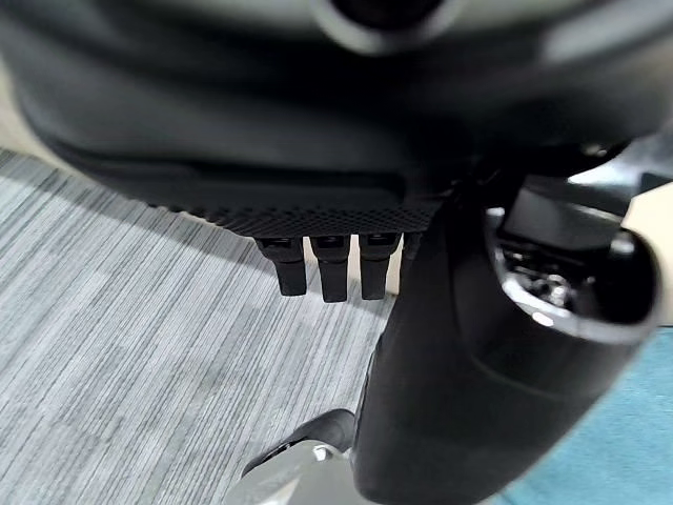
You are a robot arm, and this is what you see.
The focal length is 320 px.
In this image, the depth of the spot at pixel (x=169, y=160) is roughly 0.060 meters.
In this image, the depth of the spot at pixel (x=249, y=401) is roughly 0.560 meters.
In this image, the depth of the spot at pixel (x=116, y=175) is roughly 0.062 meters.
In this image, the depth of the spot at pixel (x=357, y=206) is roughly 0.075 meters.
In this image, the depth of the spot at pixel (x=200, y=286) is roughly 0.607 meters.
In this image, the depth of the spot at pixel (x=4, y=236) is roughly 0.592 meters.
